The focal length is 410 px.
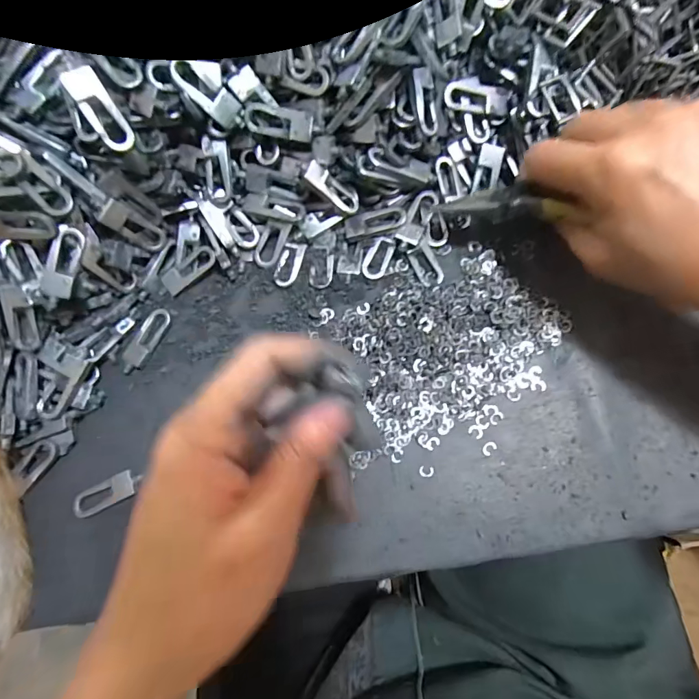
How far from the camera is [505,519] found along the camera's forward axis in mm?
221

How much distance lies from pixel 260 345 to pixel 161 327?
0.142 meters

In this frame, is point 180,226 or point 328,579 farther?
point 180,226

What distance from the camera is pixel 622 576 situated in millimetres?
313

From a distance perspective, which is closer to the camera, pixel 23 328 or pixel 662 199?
pixel 662 199

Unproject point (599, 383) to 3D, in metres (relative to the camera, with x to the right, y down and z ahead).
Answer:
(0.141, 0.019, 0.231)

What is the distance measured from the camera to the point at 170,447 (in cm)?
14.1

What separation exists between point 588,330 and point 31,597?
0.351 metres

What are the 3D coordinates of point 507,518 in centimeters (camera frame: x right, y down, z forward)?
(8.5, 9.1, 22.1)

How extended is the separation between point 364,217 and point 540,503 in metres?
0.194

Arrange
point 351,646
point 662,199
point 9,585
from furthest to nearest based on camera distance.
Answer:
point 351,646 → point 9,585 → point 662,199

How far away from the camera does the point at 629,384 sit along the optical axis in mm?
231

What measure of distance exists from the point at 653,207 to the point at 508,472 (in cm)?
14.4

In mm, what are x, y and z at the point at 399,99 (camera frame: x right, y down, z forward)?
(30, -146, 241)

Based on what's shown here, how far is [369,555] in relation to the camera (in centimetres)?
22.6

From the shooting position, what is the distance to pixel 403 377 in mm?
238

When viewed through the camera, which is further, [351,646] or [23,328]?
[351,646]

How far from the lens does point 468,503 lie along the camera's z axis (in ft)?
0.736

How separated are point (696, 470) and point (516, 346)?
11.1cm

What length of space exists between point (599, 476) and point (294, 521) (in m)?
0.171

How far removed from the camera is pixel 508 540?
0.219 metres

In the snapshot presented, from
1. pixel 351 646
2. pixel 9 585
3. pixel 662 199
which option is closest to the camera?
pixel 662 199

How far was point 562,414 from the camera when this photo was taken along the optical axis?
23.0 centimetres
